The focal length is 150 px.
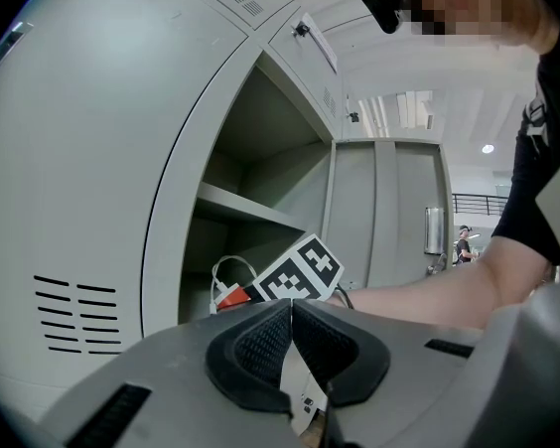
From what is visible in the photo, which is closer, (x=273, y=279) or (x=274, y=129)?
(x=273, y=279)

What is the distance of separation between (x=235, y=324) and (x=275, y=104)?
0.340 m

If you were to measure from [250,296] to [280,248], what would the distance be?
0.498ft

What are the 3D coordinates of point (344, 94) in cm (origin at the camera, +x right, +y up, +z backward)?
(21.3, 44.5, -39.4)

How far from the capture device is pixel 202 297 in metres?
0.303

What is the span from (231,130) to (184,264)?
448mm

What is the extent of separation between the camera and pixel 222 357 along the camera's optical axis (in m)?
0.045

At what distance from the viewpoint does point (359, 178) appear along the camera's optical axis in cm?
28.6

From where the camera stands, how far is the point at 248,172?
1.868ft

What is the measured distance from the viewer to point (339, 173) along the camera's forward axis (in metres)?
0.313

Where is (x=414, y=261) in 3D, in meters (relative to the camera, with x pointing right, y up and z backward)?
(0.244, -0.069, -0.210)

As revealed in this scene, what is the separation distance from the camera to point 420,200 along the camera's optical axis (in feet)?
0.728

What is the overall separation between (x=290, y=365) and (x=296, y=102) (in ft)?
1.632

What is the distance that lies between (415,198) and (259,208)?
296 millimetres

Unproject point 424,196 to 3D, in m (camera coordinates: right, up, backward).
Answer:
(0.281, 0.056, -0.219)

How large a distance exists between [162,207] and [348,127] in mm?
522

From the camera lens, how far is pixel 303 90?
8.63 inches

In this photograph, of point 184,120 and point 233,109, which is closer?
point 184,120

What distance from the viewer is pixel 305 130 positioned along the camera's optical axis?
32.2cm

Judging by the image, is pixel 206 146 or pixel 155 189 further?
pixel 206 146

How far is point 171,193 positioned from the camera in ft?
0.329

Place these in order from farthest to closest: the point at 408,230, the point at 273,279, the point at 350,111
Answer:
1. the point at 350,111
2. the point at 408,230
3. the point at 273,279

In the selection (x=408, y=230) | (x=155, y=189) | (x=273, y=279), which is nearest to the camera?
(x=155, y=189)
